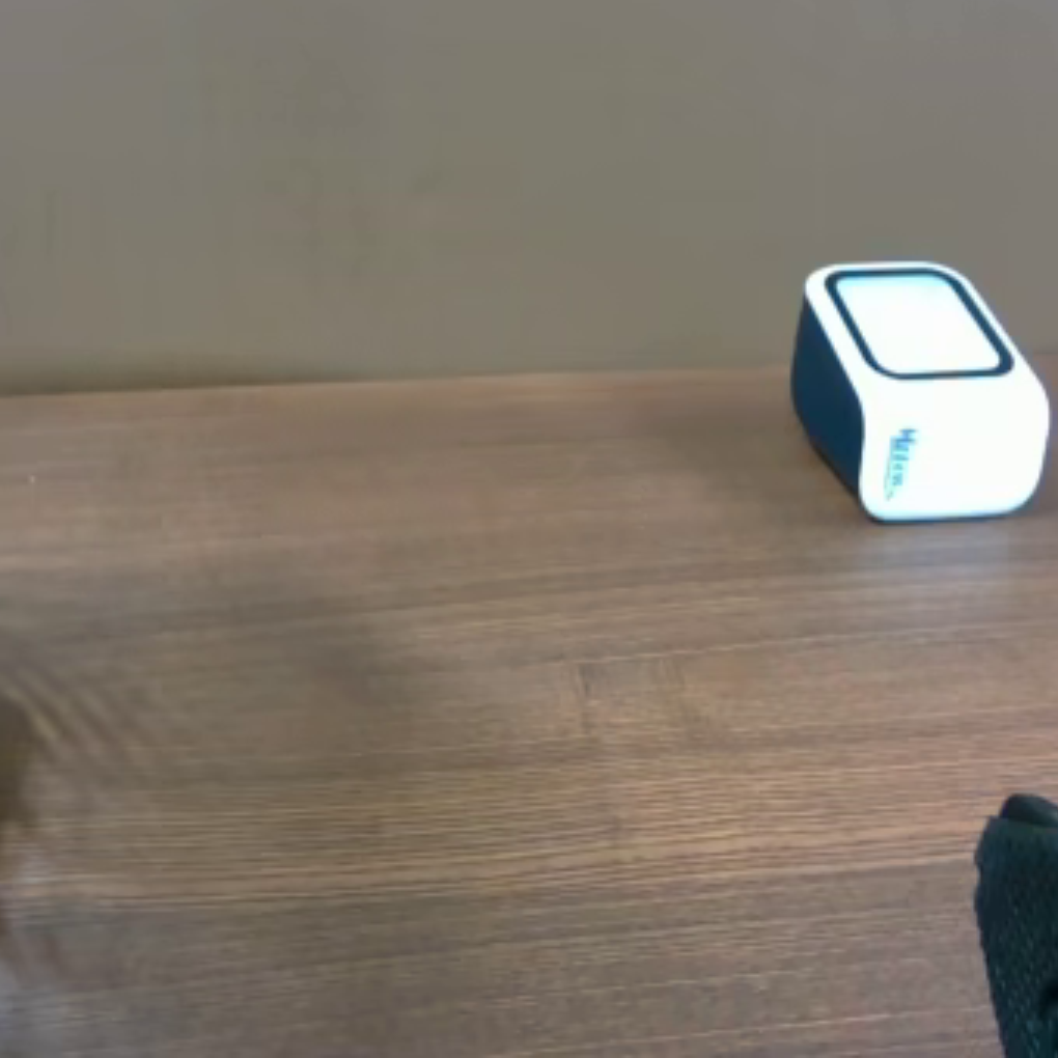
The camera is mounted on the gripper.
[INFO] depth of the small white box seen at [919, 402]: 45 centimetres.
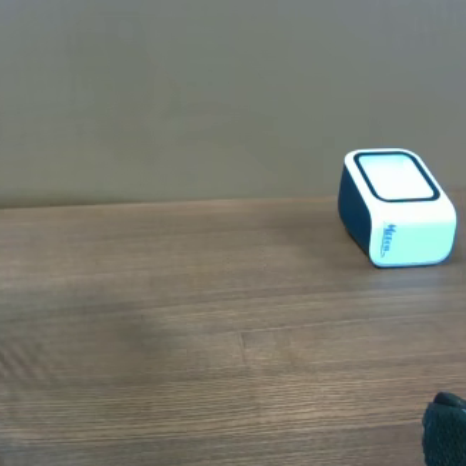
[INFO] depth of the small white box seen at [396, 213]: 45 centimetres.
